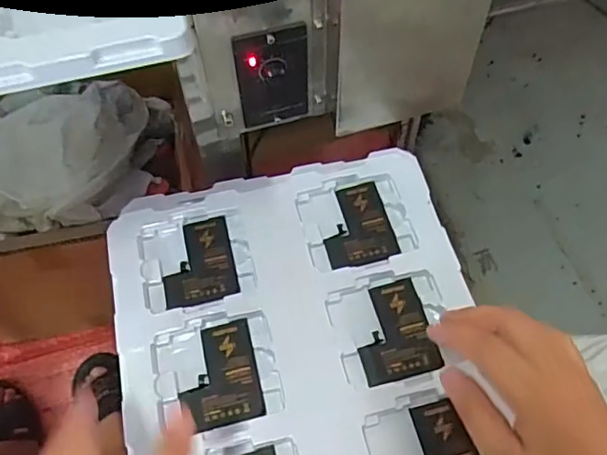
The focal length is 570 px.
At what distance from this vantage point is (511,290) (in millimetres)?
1052

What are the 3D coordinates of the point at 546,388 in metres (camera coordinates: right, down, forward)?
(0.121, 0.080, 0.282)

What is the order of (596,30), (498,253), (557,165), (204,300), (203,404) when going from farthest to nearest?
(596,30) > (557,165) > (498,253) > (204,300) > (203,404)

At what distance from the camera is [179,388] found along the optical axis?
1.387 ft

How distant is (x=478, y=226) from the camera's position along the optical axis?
1140mm

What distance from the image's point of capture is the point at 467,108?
4.247 ft

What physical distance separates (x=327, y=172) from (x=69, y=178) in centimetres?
42.6

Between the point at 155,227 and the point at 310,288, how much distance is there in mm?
147

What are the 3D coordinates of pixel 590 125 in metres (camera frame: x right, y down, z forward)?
(0.642, -0.229, 1.269)

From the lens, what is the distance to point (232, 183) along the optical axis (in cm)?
51.6

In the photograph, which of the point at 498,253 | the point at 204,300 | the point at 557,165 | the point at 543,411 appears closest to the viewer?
the point at 543,411

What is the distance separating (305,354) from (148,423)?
4.82 inches

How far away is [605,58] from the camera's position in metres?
1.34

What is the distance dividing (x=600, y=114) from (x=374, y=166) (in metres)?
1.00

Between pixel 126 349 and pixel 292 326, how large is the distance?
0.13 m

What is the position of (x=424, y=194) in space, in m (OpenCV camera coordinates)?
(0.106, -0.030, 0.500)

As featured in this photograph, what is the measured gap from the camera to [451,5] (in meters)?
0.58

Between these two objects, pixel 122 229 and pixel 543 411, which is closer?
pixel 543 411

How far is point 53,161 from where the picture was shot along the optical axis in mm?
770

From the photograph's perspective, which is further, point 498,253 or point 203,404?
point 498,253

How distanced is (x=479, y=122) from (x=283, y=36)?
36.81 inches

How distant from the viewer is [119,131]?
814 mm
